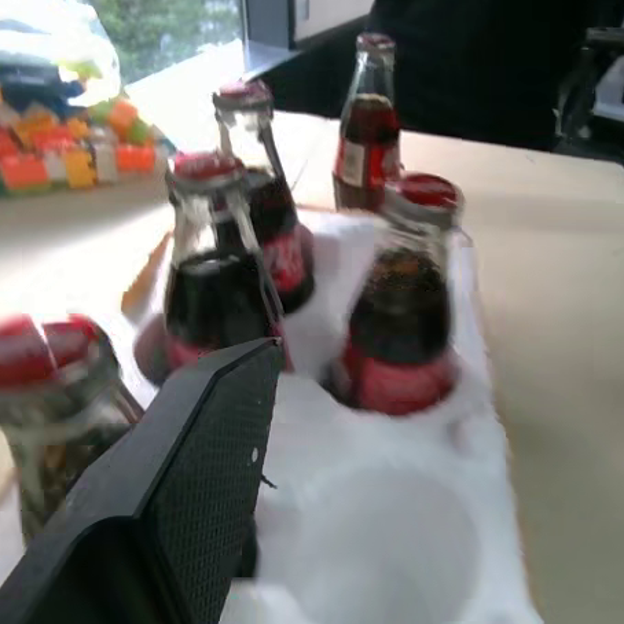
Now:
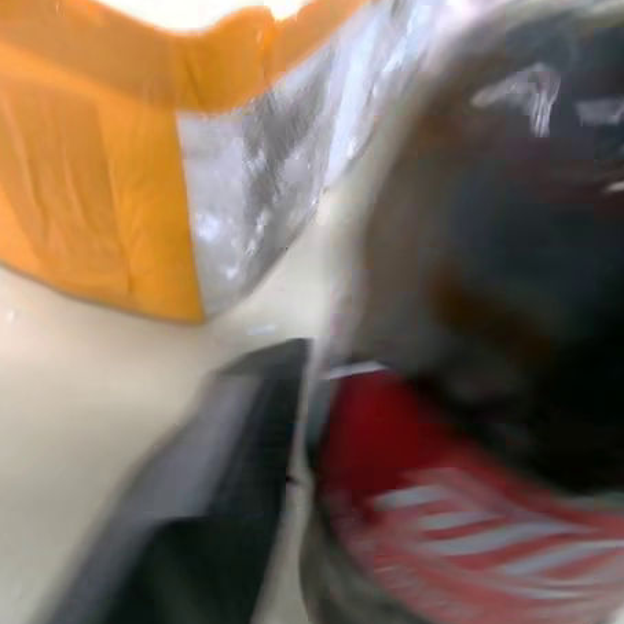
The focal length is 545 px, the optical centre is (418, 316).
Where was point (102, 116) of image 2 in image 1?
out of view
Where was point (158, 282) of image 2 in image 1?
out of view
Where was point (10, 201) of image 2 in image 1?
out of view
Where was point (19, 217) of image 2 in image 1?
out of view
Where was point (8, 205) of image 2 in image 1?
out of view
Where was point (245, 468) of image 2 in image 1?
on the gripper
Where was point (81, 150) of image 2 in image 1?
out of view
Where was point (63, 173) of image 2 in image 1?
out of view
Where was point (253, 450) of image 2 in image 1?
on the gripper
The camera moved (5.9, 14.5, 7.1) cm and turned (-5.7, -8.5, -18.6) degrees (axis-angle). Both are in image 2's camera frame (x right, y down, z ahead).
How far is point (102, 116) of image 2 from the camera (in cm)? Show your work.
Same point in image 1: out of view, so can't triangulate
Depth by eye ≈ 10.3 cm
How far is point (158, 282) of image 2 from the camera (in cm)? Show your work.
Same point in image 1: out of view, so can't triangulate
Depth by eye ≈ 14.2 cm
